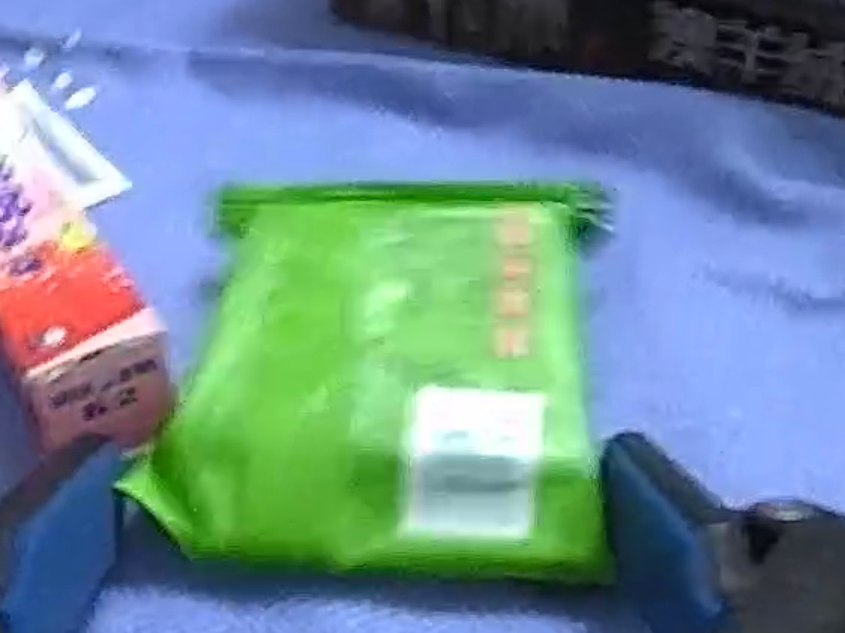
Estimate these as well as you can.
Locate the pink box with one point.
(38, 264)

